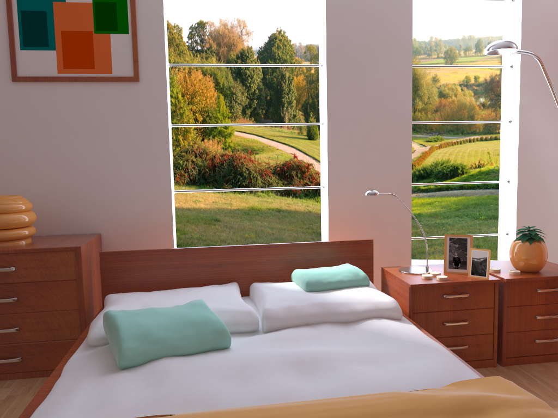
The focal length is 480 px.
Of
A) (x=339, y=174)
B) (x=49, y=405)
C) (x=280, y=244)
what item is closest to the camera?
(x=49, y=405)

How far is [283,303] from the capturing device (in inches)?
80.9

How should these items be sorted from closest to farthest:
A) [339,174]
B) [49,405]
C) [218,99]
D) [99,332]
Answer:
[49,405], [99,332], [339,174], [218,99]

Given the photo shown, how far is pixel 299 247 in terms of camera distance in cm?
256

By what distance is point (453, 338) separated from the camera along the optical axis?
7.38 feet

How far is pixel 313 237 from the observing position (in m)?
4.96

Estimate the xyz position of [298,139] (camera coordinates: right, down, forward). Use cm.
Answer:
(20, -70, 485)

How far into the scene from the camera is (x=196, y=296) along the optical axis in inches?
87.0

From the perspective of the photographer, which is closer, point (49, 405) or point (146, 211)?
point (49, 405)

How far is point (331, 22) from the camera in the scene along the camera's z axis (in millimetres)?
2726

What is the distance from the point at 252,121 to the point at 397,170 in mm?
2251

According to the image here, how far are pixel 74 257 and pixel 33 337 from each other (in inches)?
16.7

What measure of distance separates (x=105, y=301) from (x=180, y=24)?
125 inches

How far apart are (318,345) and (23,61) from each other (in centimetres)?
208

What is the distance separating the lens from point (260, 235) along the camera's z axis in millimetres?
4907

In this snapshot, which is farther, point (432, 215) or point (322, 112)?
point (432, 215)

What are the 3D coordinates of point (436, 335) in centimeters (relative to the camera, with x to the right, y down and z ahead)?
(73, 59, 224)

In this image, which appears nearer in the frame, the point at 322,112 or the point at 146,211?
the point at 146,211

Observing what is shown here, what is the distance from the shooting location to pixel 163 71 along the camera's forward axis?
8.61ft

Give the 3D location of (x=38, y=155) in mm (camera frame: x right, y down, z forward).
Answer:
(-1283, -286, 2577)

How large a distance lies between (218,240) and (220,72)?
1.66 m

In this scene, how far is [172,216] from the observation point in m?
2.70

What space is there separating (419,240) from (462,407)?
12.4ft
